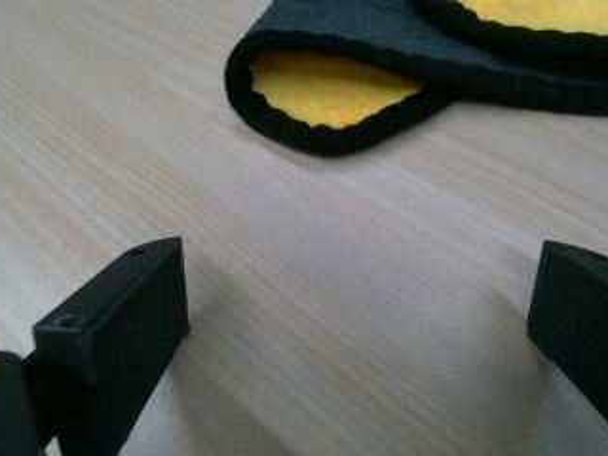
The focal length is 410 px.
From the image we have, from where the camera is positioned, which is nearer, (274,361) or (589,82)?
(274,361)

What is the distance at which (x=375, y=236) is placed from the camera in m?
0.114

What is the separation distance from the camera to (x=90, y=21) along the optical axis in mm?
160

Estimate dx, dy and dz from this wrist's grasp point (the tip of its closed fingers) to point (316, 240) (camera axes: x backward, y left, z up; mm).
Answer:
(-2, 9, 3)

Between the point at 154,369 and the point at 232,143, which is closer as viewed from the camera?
the point at 154,369

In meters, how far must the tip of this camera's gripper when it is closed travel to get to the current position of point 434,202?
0.030

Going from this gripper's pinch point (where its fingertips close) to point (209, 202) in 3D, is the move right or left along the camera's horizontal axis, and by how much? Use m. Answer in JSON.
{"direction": "left", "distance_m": 0.039}

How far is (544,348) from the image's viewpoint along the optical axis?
0.092m

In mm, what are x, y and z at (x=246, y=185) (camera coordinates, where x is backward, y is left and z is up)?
(-123, 17, 13)

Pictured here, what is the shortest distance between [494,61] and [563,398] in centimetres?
10.3

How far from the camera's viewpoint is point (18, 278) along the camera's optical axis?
11.0 centimetres

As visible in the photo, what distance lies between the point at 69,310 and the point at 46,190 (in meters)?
0.078

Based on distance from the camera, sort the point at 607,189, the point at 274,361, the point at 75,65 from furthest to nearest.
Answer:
1. the point at 75,65
2. the point at 607,189
3. the point at 274,361

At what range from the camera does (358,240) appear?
0.373 feet

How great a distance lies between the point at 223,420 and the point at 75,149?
0.311ft

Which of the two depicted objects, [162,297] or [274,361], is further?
[274,361]

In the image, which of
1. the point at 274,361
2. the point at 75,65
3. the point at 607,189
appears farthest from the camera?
the point at 75,65

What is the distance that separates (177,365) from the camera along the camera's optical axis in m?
0.099

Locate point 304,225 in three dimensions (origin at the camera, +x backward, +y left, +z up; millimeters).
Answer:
(-116, 0, 1)

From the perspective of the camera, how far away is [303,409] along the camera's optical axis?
9.3 cm

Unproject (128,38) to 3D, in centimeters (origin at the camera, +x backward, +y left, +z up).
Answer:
(-15.5, 6.5, 7.1)

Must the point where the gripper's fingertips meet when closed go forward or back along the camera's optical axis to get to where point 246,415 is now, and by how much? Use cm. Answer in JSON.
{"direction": "back", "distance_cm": 1.9}

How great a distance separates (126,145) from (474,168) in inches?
4.26

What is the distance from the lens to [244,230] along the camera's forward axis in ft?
0.380

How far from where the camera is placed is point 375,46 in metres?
0.132

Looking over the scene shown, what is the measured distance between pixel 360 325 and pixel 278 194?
0.044 m
